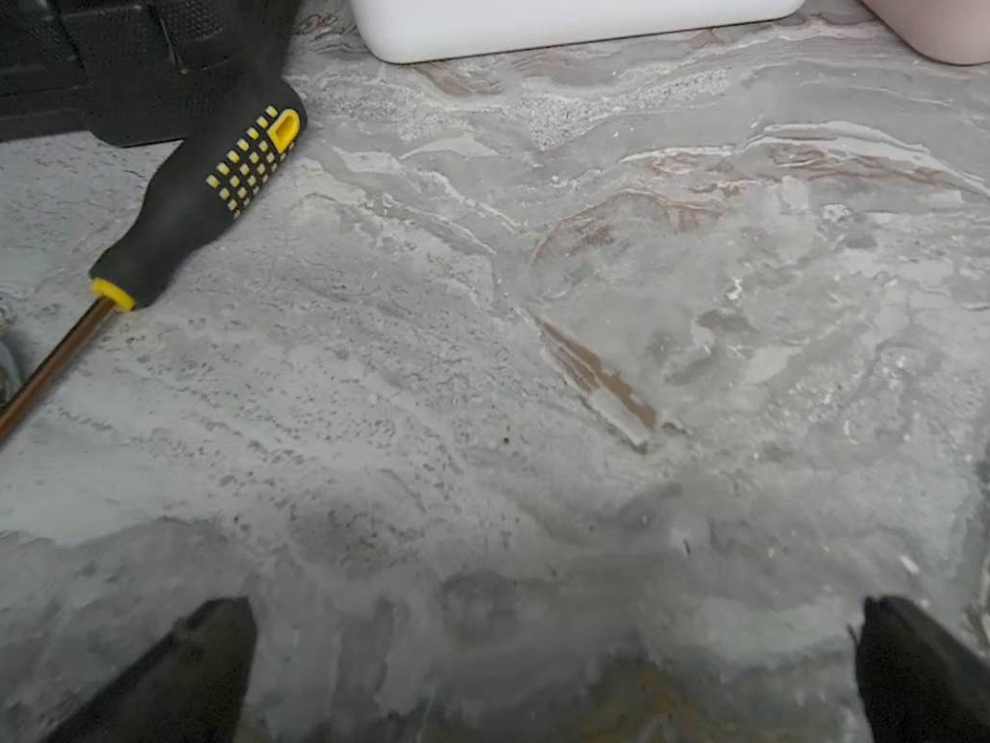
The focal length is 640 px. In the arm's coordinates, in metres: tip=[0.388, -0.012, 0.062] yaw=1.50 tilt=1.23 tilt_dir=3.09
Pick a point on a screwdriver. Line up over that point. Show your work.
Screwdriver: at (221, 166)
Where the gripper would land: (573, 718)
Gap right in the image ~ -0.118 m
Gap up in the image ~ 0.148 m
Image right, in the arm's axes = (cos(yaw), sin(yaw)) = (cos(1.50), sin(1.50)) = (0.071, 0.997)
Image up, in the arm's axes = (-sin(yaw), cos(yaw)) = (-0.997, 0.071)
Move = gap right * image right + gap up * image up = -0.118 * (0.071, 0.997) + 0.148 * (-0.997, 0.071) = (-0.156, -0.107) m
Goal = tip + move = (0.388, -0.012) + (-0.156, -0.107) = (0.232, -0.119) m
Length of the move = sqrt((-0.156)**2 + (-0.107)**2) = 0.189 m
Lined up before the move (within 0.02 m)? 0.189 >= 0.02, so no
